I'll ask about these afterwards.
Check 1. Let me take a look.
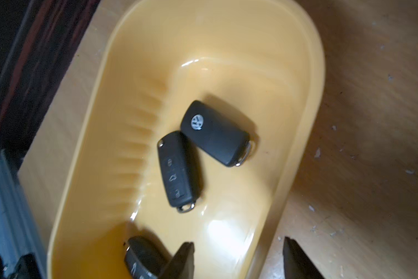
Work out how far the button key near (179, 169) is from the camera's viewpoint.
6.5 inches.
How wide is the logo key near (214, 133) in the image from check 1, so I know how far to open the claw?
1.3 inches.
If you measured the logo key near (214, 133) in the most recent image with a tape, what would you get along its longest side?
2.6 inches.
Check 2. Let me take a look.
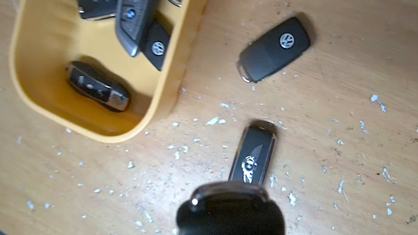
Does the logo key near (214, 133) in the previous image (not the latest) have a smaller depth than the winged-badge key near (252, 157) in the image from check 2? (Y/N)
Y.
